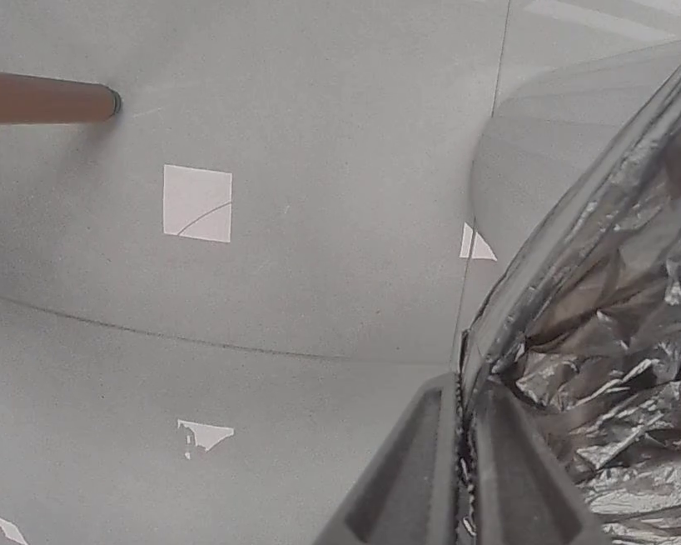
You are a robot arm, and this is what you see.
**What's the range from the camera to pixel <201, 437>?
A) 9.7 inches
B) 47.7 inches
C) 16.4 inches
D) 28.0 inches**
C

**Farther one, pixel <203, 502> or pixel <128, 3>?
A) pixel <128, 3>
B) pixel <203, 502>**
B

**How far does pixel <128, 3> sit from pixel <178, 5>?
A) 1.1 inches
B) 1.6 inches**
B

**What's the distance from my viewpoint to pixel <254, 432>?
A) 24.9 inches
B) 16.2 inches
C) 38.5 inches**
B

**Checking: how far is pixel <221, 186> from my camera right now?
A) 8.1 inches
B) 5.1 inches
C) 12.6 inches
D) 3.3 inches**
C

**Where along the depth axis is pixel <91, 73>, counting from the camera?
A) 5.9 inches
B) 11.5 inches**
B

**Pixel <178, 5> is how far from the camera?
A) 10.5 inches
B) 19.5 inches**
A

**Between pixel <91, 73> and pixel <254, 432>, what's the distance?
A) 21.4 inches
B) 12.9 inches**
B

